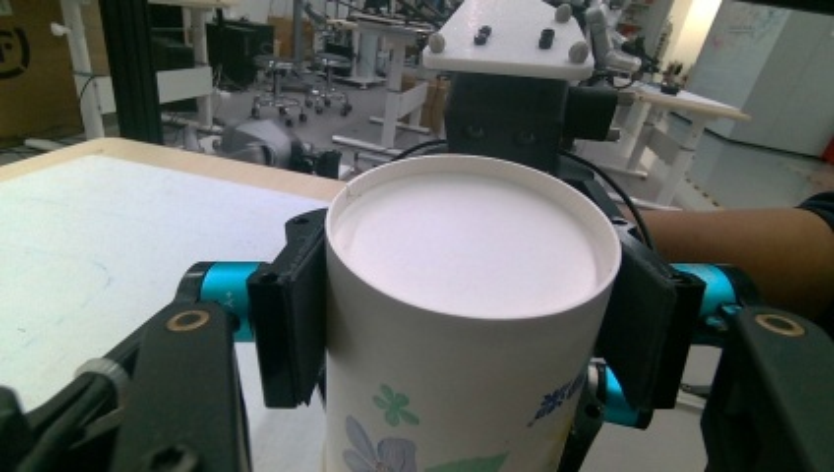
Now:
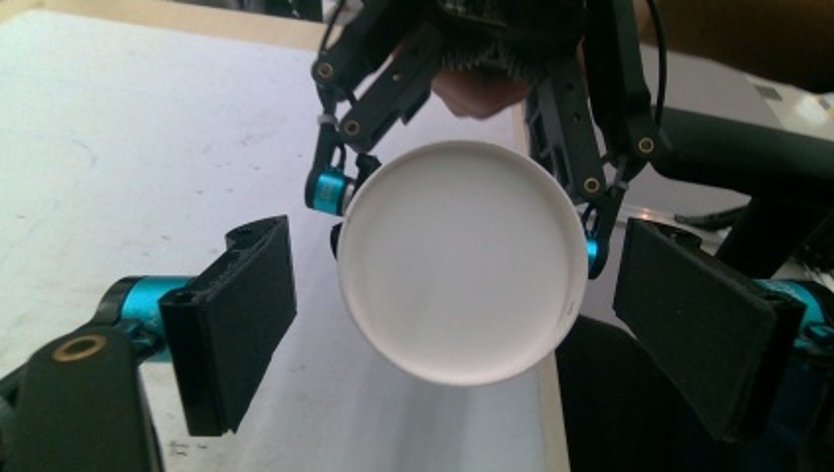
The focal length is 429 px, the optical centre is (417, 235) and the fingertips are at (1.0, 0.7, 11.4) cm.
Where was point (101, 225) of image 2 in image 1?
[98, 344]
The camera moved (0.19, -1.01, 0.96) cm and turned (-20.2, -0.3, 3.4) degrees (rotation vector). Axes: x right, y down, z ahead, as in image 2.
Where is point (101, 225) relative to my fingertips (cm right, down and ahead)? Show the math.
Same point in image 1: (98, 344)
Lens distortion: small, but the point shifts too little to triangulate reliably
Estimated depth ≈ 26.0 cm
Right of the camera ≈ -19.4 cm
Down from the camera ≈ -0.6 cm
Offset = (right, down, depth) − fingertips = (-19.4, -0.6, 26.0) − (1.0, 0.7, 11.4) = (-20.4, -1.3, 14.6) cm
Between the fingers? no
